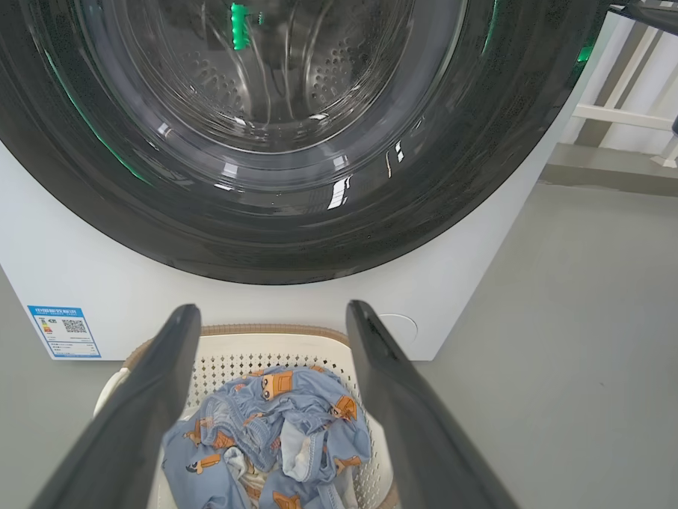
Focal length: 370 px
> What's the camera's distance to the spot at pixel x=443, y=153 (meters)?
0.336 meters or so.
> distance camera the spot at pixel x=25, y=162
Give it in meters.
About 0.267 meters from the camera.
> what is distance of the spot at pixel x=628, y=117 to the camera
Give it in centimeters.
The depth is 135.5 centimeters.
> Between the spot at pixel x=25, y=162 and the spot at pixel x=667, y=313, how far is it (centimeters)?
Best guess: 114.1 centimeters.
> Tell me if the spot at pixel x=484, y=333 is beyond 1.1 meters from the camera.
No
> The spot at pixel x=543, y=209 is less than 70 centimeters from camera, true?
No
